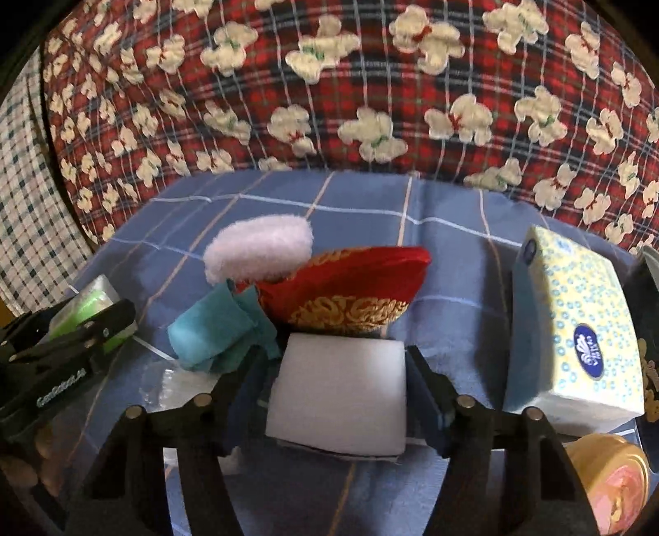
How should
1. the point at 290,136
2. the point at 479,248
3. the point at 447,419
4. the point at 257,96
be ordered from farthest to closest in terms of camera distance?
the point at 290,136, the point at 257,96, the point at 479,248, the point at 447,419

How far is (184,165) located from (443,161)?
40.4cm

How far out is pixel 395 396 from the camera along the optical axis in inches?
3.63

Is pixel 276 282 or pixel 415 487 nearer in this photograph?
pixel 415 487

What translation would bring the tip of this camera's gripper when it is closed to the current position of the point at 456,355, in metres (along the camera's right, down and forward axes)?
(0.071, 0.005, 0.001)

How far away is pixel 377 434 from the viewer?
8.3 cm

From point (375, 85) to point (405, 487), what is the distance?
1.025ft

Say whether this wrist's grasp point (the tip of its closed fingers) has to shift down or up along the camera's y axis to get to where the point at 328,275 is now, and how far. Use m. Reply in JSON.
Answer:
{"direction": "up", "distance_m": 0.040}

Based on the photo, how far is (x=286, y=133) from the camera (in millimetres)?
266

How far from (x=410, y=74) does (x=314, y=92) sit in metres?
0.102

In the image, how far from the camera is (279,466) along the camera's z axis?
97mm

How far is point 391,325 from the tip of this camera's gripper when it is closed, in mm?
40

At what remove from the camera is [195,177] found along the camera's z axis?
33.9 centimetres

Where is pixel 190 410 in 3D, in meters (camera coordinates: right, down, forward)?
(-0.047, 0.042, 0.066)

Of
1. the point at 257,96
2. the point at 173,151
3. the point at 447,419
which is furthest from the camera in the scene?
the point at 173,151

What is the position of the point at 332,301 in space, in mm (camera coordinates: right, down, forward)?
(0, 7, 108)

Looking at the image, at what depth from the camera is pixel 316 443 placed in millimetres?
83

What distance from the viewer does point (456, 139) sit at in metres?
0.218

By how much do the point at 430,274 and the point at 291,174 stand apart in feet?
0.707

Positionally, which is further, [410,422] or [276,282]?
[276,282]

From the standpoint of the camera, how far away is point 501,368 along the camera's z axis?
0.120 m

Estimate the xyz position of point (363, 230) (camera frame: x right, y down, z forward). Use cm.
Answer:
(2.6, -4.6, 21.3)

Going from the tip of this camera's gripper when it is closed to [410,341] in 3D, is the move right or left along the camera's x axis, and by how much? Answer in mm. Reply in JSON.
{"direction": "right", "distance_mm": 44}

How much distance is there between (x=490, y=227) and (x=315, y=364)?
0.218 m

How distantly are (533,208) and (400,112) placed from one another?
20.6 centimetres

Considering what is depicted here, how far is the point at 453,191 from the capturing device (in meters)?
0.254

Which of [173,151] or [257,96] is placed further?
[173,151]
